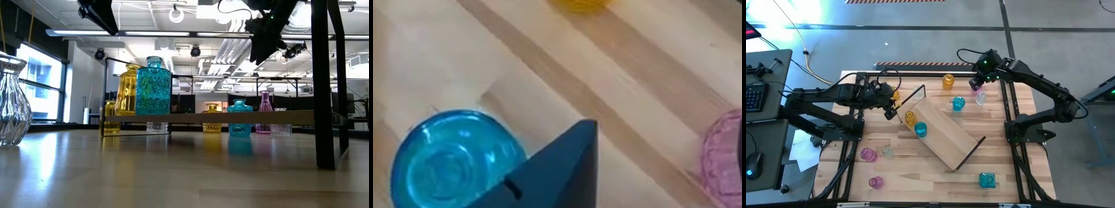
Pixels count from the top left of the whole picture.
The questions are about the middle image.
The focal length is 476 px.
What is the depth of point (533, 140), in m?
0.332
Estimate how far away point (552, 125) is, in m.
0.334
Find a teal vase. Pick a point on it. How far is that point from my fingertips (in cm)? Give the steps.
Where the fingertips would meet: pixel (672, 139), depth ≈ 10.9 cm
Teal vase: pixel (450, 175), depth ≈ 23.5 cm
Ahead = object depth − fingertip depth = 23.5 − 10.9 = 12.6 cm
Right of the fingertips ≈ -9.8 cm
Down from the fingertips ≈ 4.0 cm
Straight-line distance = √(ahead² + right² + down²) = √(12.6² + (-9.8)² + 4.0²) = 16.5 cm
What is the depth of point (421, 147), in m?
0.245
